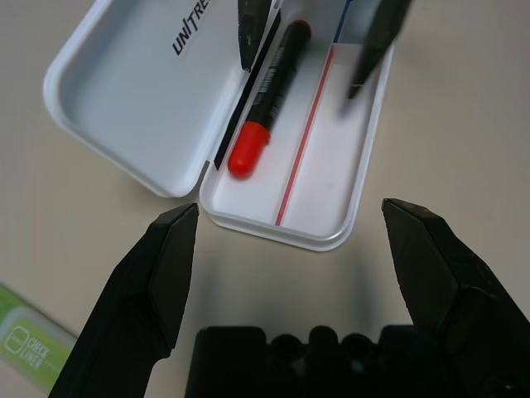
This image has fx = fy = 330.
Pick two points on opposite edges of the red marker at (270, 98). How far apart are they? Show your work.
True span: about 1.7 cm
Endpoints: (257, 93), (281, 104)
Span in the image = sqrt((281 - 257)^2 + (104 - 93)^2) = 26 px
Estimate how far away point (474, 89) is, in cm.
21.7
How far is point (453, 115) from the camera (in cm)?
21.1
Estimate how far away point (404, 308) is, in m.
0.17
